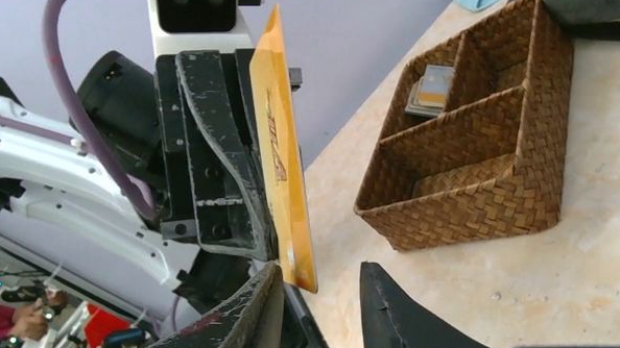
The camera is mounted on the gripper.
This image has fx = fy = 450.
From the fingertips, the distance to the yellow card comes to 6.9 cm.
